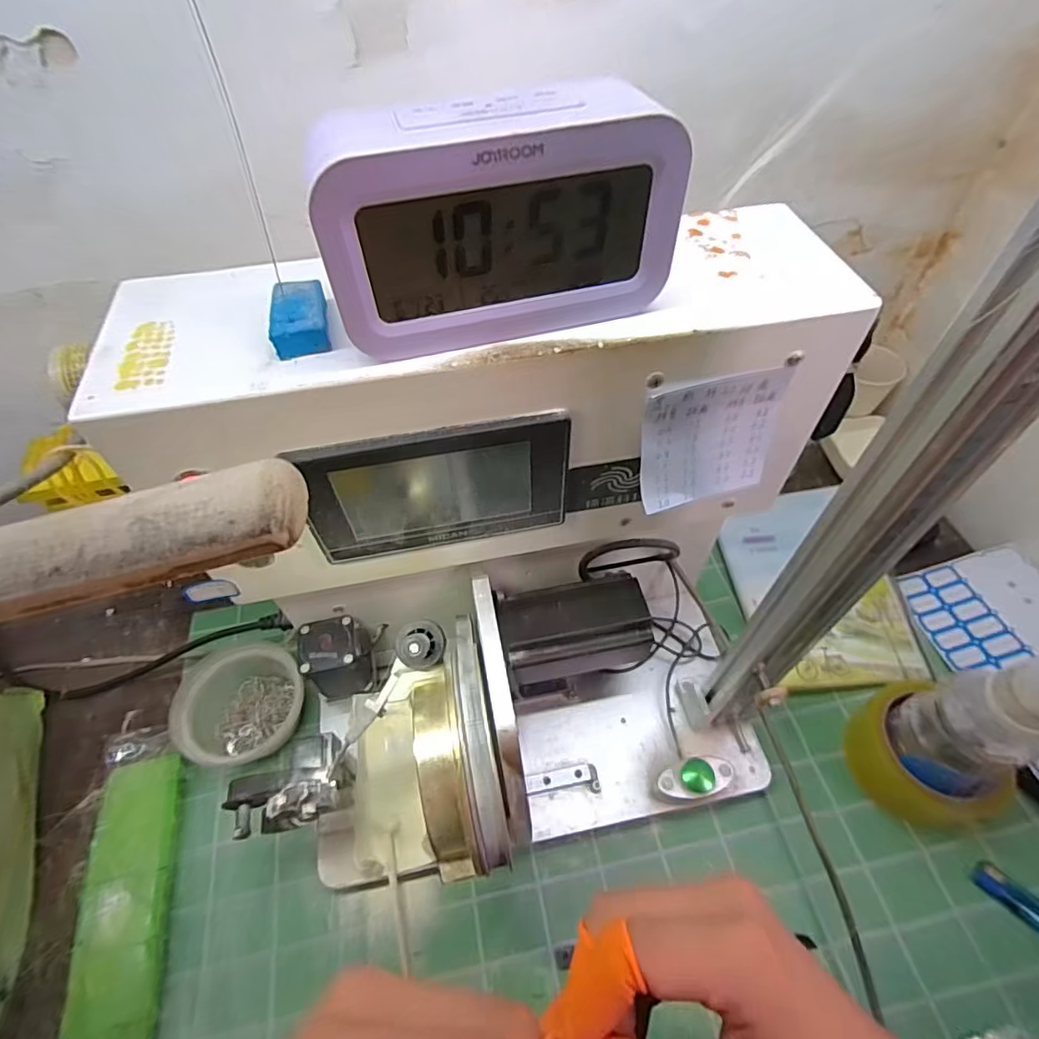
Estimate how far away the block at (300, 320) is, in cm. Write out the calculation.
Edge pixels: (300, 281), (300, 358)
Real size ≈ 3.3 cm
Size in pixels = 358 - 281 = 77 px
Focal length ≈ 560 px
Depth = focal length · real size / size in pixels = 560 · 3.3 / 77 = 24.0 cm
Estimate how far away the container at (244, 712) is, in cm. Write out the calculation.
Edge pixels: (170, 705), (304, 705)
Real size ≈ 11.2 cm
Size in pixels = 304 - 170 = 134 px
Depth = focal length · real size / size in pixels = 560 · 11.2 / 134 = 46.8 cm
